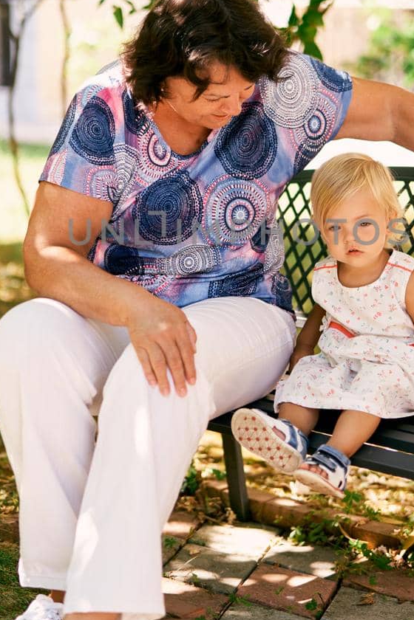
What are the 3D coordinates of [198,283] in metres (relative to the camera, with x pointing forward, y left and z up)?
(2.98, 0.02, 0.07)

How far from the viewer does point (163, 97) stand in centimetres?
280

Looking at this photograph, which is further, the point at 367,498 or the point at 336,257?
the point at 367,498

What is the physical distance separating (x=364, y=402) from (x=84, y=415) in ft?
2.14

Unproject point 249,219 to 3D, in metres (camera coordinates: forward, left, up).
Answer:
(3.00, -0.10, 0.22)

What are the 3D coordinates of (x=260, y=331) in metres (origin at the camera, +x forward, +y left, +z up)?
(2.90, -0.13, -0.05)

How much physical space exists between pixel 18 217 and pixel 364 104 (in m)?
5.47

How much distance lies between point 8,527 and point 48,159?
1.12 metres

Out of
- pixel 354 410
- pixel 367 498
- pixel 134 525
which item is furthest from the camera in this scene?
pixel 367 498

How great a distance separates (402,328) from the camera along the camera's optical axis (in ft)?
9.84

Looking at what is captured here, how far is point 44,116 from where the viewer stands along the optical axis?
13643mm

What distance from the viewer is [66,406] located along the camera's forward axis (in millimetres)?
2579

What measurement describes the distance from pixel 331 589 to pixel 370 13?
8.64m

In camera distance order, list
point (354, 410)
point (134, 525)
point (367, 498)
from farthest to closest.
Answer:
point (367, 498) > point (354, 410) > point (134, 525)

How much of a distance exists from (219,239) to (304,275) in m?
0.65

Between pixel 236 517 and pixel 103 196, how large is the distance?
43.7 inches

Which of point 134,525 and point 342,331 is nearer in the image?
point 134,525

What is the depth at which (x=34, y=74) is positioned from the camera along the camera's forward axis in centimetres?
1354

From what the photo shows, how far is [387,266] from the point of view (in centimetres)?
298

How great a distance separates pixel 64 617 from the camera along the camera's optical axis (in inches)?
95.2

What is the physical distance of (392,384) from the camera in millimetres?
2874

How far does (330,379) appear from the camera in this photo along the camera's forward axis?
2908 millimetres
